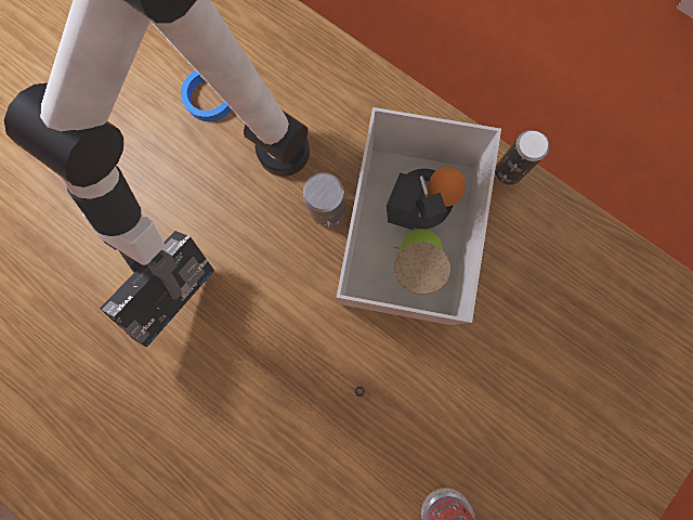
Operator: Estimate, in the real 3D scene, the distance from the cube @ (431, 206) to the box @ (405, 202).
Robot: 5.0 cm
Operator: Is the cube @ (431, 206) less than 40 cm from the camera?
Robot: no
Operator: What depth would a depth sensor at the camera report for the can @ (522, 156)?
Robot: 79.6 cm
